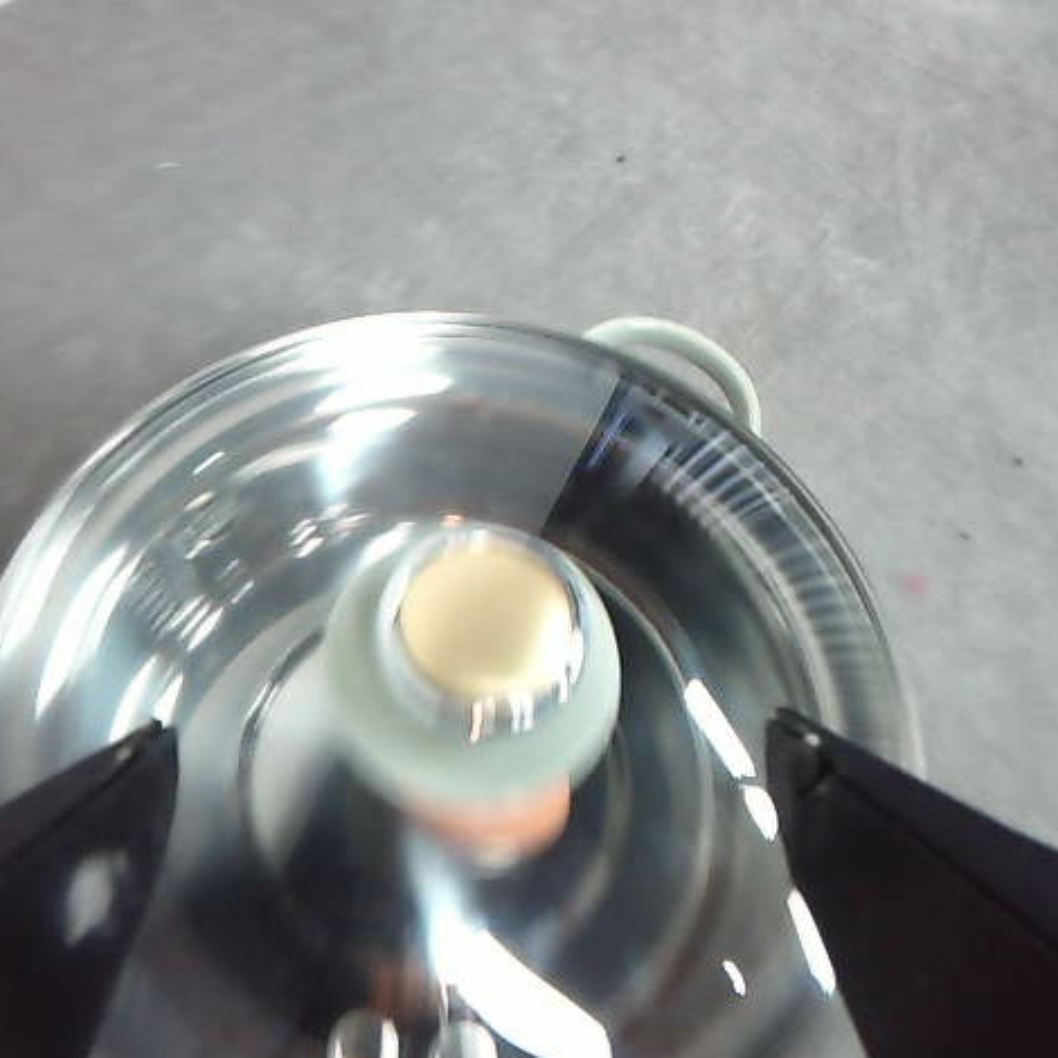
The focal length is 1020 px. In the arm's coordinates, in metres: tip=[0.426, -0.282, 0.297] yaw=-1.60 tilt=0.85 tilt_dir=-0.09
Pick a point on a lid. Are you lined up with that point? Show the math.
Lid: pixel (187, 586)
Going straight down, the gripper lands at: (427, 957)
Error right in the picture ≈ -0.075 m
Error up in the picture ≈ 0.095 m
Picture right, in the arm's axes = (cos(yaw), sin(yaw)) = (cos(-1.60), sin(-1.60)) = (-0.029, -1.000)
Picture up, in the arm's axes = (-sin(yaw), cos(yaw)) = (1.000, -0.029)
Move = error right × picture right + error up × picture up = -0.075 × (-0.029, -1.000) + 0.095 × (1.000, -0.029) = (0.097, 0.072) m
Target = tip + move = (0.426, -0.282) + (0.097, 0.072) = (0.523, -0.210) m
Distance to move = √(0.097² + 0.072²) = 0.121 m
Lined up (within 0.02 m)? 0.121 ≥ 0.02, so no
